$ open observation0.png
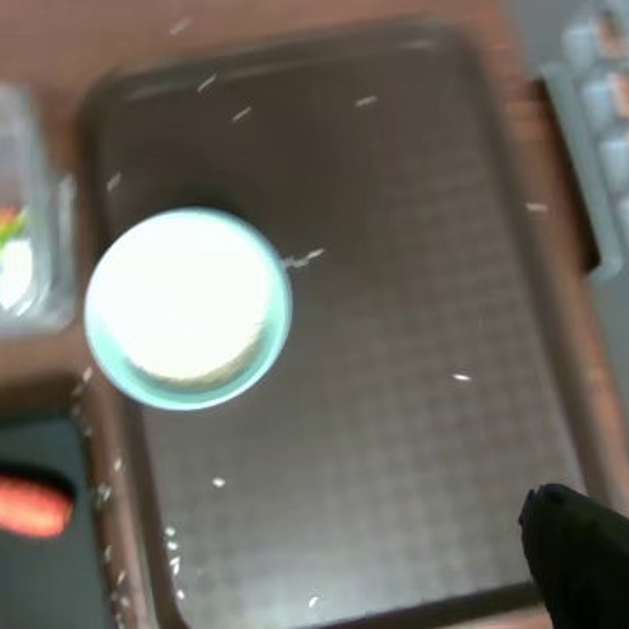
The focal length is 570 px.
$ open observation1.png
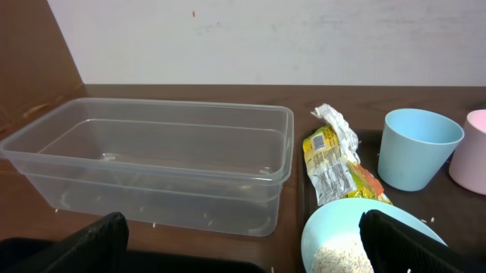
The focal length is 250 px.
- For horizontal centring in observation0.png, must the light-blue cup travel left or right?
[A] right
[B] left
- [A] right
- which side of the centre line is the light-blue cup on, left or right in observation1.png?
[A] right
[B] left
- [A] right
